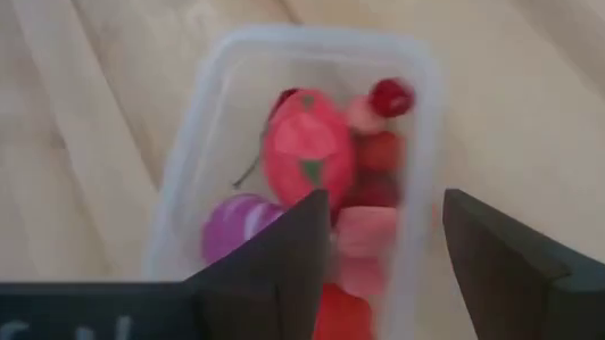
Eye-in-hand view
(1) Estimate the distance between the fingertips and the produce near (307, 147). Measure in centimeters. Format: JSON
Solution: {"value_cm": 7.0}
